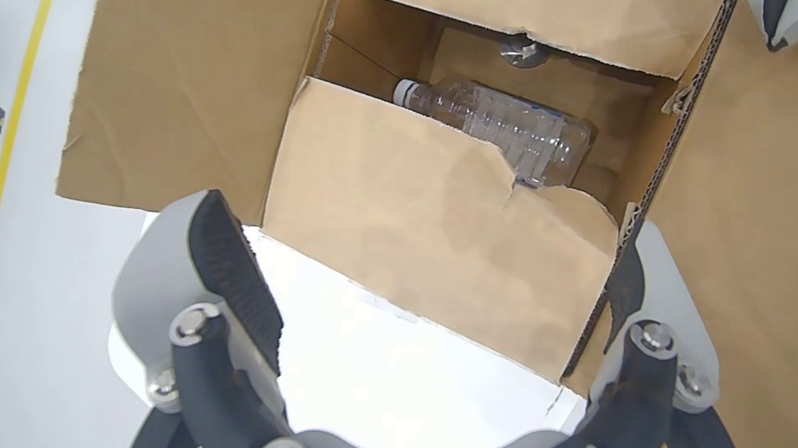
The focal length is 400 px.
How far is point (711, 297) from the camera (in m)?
0.193
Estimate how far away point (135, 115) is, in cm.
23.8
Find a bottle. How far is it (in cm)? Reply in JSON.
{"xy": [544, 143], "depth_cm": 35.5}
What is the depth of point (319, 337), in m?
0.437
